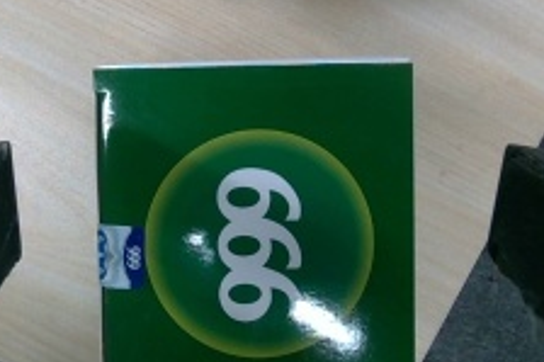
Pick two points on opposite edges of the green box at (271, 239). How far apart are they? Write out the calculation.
Physical size ≈ 7.3 cm
Edge pixels: (100, 242), (411, 238)
Apparent size = √((411 - 100)² + (242 - 238)²) = 311 px
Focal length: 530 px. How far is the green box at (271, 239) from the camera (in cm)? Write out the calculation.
Distance from the camera = focal length · physical size / apparent size = 530 · 7.3 / 311 = 12.4 cm
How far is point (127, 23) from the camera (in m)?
0.199
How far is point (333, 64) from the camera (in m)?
0.122
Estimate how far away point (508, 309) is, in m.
0.810
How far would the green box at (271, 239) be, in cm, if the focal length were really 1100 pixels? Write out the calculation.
Distance from the camera = focal length · physical size / apparent size = 1100 · 7.3 / 311 = 25.8 cm
